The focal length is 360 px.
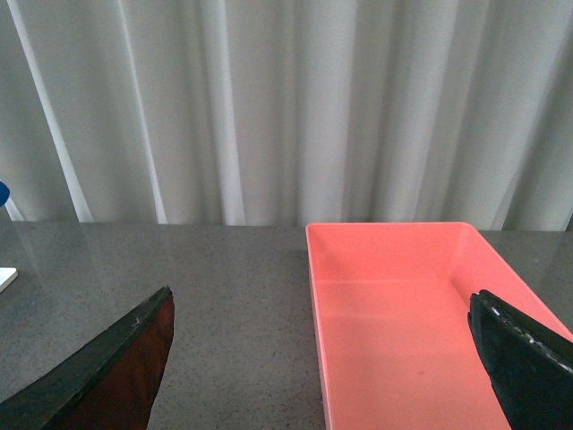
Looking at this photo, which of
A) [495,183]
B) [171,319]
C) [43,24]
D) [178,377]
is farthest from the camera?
[495,183]

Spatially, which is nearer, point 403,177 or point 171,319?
point 171,319

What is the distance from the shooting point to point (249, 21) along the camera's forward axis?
1.743ft

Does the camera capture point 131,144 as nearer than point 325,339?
No

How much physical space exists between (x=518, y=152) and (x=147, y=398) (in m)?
0.687

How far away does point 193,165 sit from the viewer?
2.237 ft

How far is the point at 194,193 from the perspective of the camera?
2.336ft

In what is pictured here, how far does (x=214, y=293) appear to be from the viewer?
536mm

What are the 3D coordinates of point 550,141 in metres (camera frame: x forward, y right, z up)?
(0.627, 0.468, 0.139)

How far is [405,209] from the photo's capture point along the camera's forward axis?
677 mm

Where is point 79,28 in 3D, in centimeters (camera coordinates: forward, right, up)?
(55.6, -32.7, 30.2)

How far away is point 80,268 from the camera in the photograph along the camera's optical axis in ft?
1.950

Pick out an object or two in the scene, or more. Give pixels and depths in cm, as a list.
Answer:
- bin [403, 323]: 47.7 cm

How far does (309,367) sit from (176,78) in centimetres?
49.4

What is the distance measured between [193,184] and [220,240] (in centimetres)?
12.7

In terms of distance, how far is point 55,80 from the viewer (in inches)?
22.76

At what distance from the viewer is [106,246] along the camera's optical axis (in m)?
0.652

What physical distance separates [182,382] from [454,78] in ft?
1.943
